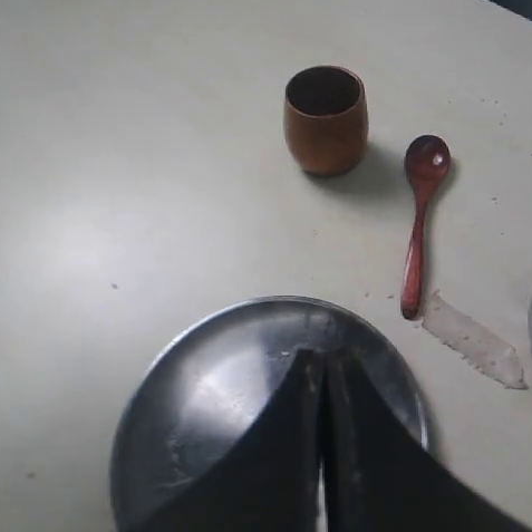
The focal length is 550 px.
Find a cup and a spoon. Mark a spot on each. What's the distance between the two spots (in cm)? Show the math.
Cup: at (325, 103), depth ≈ 49.7 cm
Spoon: at (426, 155), depth ≈ 50.3 cm
Gap in the image plane ≈ 10.4 cm
Depth gap = 50.3 - 49.7 = 0.6 cm
Straight-line distance = sqrt(gap in the image plane^2 + depth gap^2) = sqrt(10.4^2 + 0.6^2) = 10.4 cm
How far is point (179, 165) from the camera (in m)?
0.526
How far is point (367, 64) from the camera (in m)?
0.603
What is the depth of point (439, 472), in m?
0.074
